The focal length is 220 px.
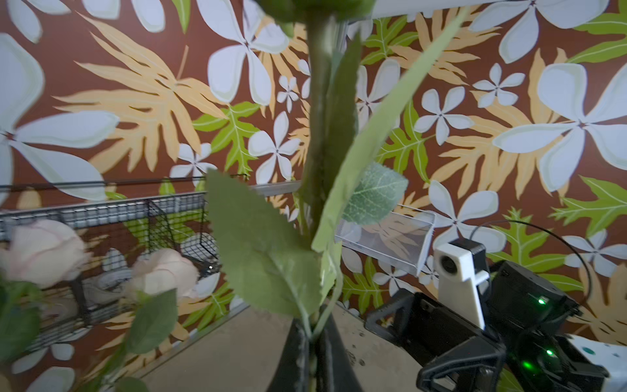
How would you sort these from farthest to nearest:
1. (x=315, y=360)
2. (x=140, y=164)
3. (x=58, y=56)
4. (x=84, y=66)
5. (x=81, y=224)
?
1. (x=140, y=164)
2. (x=81, y=224)
3. (x=84, y=66)
4. (x=58, y=56)
5. (x=315, y=360)

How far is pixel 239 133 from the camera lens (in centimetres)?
56.4

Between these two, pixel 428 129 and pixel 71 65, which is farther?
pixel 428 129

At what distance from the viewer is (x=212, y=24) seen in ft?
1.425

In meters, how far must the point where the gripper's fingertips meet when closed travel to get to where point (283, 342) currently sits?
0.663

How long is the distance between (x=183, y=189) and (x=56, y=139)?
0.667 feet

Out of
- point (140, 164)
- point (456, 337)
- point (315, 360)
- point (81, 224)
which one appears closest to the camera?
point (315, 360)

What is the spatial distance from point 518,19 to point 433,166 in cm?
35.5

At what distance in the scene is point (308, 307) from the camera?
0.073 m

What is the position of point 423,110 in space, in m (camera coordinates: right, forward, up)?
(0.328, 0.648, 0.231)

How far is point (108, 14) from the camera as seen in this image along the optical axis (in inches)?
12.63

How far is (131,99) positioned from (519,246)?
89.3 cm

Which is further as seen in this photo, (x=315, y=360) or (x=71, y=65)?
(x=71, y=65)

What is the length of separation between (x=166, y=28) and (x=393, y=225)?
0.733 m

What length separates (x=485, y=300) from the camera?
0.263 metres

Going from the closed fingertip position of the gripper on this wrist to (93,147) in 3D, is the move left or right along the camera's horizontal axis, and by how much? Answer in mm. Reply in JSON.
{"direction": "left", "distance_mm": 351}

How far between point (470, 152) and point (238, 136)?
61.8cm

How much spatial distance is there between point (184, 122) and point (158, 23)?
0.509ft

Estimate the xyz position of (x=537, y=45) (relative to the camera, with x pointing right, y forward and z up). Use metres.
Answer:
(0.511, 0.496, 0.314)

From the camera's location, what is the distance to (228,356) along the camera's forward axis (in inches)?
22.77

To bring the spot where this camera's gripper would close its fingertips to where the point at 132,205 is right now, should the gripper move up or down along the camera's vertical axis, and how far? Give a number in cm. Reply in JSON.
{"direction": "up", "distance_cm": 3.0}

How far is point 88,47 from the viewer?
1.033ft

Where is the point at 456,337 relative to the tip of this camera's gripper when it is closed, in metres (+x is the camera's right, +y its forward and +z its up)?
(0.154, 0.138, -0.094)

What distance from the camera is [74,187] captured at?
0.347m

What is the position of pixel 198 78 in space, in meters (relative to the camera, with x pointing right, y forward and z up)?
(-0.231, 0.445, 0.220)

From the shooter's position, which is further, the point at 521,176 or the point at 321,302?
the point at 521,176

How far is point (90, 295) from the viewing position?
31.5 cm
